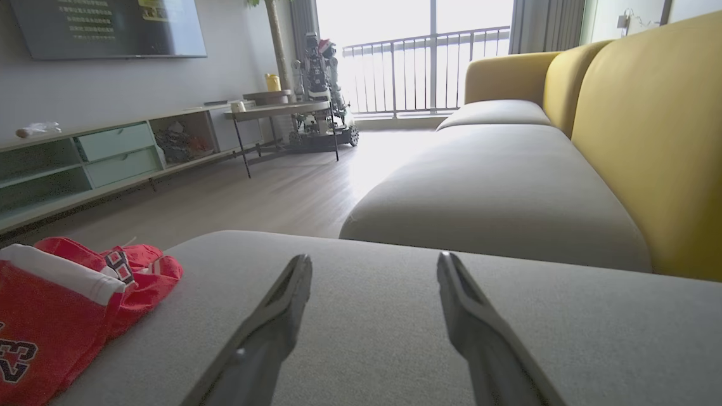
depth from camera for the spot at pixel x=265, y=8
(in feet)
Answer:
About 9.4 feet from the camera.
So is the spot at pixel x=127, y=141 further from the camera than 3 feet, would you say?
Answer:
Yes
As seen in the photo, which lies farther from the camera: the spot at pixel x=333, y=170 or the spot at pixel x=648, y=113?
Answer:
The spot at pixel x=333, y=170 is deeper.
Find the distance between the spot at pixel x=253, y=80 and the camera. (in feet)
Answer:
Its depth is about 9.4 feet.
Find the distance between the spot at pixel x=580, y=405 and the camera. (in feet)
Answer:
Depth: 0.6 feet.
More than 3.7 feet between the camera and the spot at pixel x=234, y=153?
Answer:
Yes
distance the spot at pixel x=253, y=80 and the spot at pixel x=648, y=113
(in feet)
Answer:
Straight line: 9.5 feet.
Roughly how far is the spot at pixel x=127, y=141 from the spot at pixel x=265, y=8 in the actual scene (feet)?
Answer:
6.0 feet or so.
